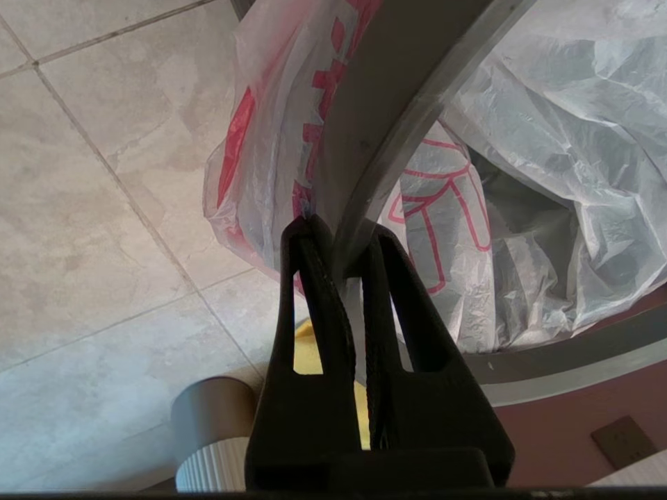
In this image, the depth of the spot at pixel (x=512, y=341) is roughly 206 mm.
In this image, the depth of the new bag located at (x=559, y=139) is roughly 184 mm.
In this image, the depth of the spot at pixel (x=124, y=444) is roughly 735 mm.
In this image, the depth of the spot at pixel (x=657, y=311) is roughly 204 mm.
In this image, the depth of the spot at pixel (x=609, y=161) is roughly 187 mm.
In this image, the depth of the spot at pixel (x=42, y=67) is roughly 303 mm.
